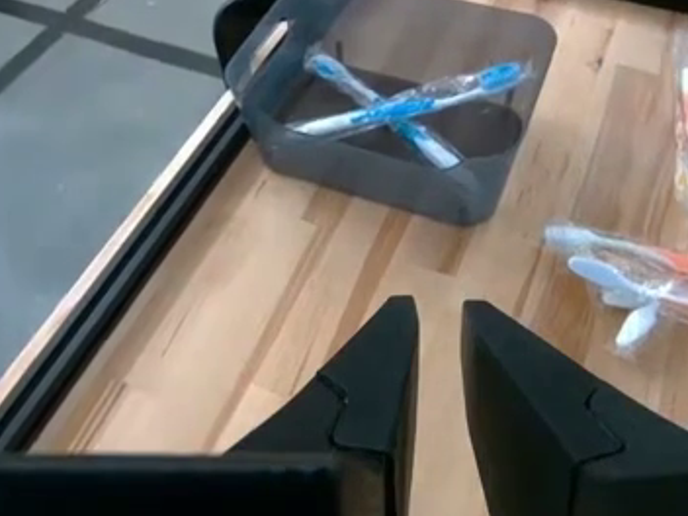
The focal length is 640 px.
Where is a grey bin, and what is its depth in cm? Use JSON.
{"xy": [411, 38], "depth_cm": 48.7}
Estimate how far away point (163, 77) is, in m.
1.81
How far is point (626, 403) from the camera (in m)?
0.07
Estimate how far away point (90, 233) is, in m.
1.50
